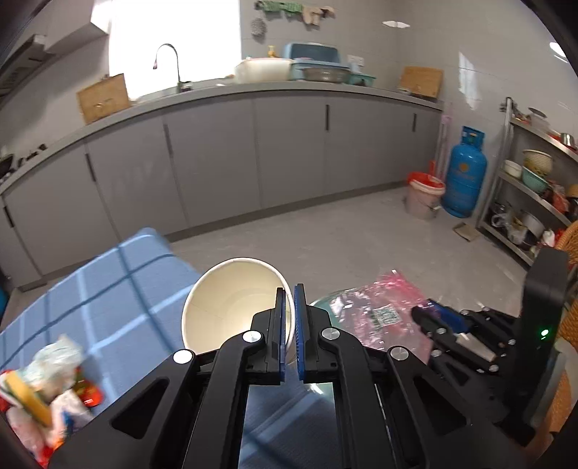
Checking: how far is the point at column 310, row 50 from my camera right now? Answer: 1097 millimetres
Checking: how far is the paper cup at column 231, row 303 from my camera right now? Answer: 138 millimetres
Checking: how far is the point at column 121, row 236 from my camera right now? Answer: 975 millimetres
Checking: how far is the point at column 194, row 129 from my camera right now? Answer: 872 millimetres
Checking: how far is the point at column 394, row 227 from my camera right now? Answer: 1237 millimetres
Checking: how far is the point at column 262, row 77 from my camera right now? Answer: 861 millimetres
